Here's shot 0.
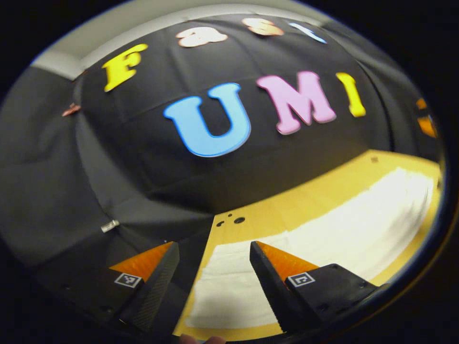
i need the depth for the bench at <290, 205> 0.654m
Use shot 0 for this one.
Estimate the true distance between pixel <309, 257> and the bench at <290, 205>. 0.364m
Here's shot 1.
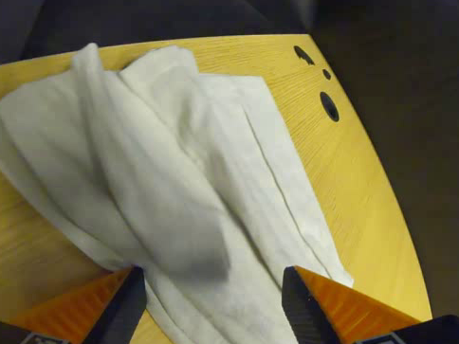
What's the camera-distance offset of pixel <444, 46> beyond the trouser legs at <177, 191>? 0.185m
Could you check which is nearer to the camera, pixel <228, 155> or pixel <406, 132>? pixel <228, 155>
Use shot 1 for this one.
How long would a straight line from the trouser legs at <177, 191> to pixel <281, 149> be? 0.140m
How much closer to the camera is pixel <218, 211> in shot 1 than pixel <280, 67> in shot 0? 0.381m
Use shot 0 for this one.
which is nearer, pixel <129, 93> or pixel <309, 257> pixel <309, 257>
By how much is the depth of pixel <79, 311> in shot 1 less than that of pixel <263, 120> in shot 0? 0.556m
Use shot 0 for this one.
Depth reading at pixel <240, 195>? 0.759m
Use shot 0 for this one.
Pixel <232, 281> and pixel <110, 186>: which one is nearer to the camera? pixel <232, 281>
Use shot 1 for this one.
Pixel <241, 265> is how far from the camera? 0.184m
